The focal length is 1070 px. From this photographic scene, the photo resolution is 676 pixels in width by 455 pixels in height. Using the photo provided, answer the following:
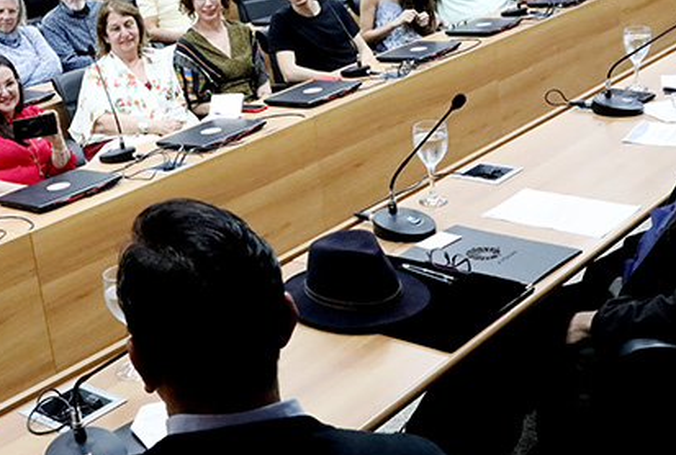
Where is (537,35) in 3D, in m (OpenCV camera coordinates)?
(0.91, -0.90, 5.07)

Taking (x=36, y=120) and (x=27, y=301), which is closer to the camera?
(x=27, y=301)

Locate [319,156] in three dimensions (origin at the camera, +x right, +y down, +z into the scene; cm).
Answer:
(-7, -26, 384)

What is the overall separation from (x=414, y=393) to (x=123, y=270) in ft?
2.94

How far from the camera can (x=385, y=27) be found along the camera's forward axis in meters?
5.35

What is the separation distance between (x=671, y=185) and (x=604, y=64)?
2.86 meters

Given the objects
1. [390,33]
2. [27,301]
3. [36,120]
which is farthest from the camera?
[390,33]

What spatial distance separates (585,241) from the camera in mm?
2665

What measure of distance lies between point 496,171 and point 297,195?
846 millimetres

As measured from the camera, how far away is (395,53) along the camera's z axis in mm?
4560

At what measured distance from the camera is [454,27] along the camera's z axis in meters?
5.28

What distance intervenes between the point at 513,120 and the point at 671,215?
8.67ft

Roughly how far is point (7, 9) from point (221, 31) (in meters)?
1.33

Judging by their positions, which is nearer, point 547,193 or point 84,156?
point 547,193

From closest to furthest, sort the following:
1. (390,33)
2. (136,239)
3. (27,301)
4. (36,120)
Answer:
(136,239) → (27,301) → (36,120) → (390,33)

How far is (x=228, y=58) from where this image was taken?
15.2 ft

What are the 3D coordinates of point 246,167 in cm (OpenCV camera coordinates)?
(-30, -20, 348)

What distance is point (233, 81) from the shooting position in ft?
15.3

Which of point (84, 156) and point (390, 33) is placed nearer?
point (84, 156)

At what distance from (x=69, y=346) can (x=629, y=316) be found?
152 centimetres

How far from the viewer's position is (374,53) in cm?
544

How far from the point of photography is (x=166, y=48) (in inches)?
181

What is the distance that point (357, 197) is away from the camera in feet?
13.6
